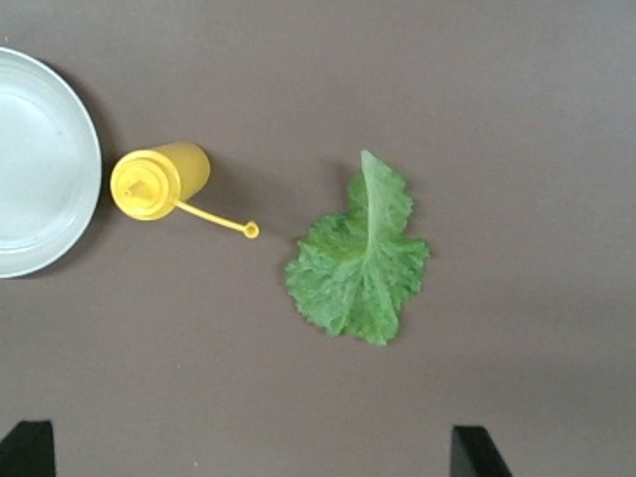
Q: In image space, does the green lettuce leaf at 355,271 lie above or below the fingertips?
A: above
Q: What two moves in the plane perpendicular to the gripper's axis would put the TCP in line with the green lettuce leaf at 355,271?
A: 2.3 inches to the right and 2.1 inches down
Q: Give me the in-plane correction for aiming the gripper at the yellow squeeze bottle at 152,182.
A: 3.3 inches to the left and 1.4 inches up
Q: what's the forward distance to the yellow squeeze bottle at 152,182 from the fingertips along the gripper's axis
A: 11.3 inches
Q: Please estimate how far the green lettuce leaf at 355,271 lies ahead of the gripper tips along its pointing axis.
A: 16.2 inches
